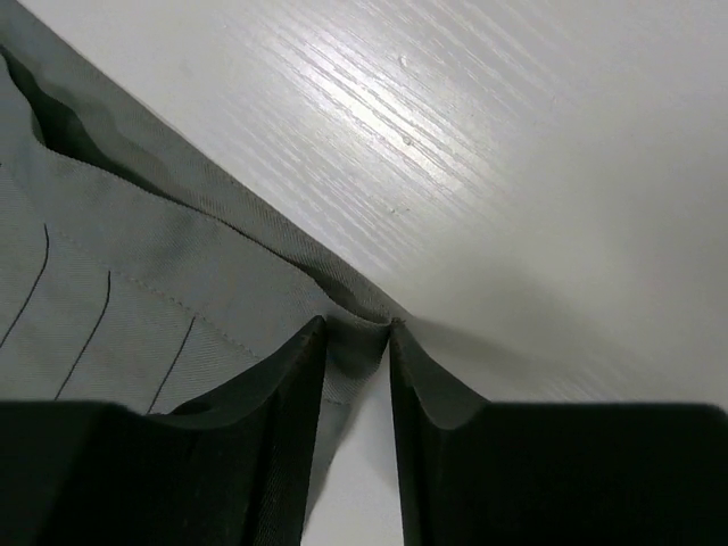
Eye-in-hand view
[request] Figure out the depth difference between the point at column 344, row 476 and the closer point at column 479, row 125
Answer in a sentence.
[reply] With the point at column 479, row 125 set to zero depth, the point at column 344, row 476 sits at 4.1 centimetres.
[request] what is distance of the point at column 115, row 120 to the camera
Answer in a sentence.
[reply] The point at column 115, row 120 sits 17.7 centimetres from the camera.
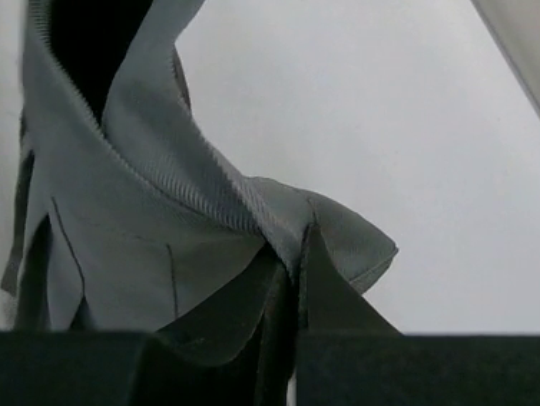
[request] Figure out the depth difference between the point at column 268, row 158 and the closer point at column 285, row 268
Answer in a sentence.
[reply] With the point at column 285, row 268 set to zero depth, the point at column 268, row 158 sits at 53.1 centimetres.
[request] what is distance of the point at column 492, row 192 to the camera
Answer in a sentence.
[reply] The point at column 492, row 192 sits 68.9 centimetres from the camera.
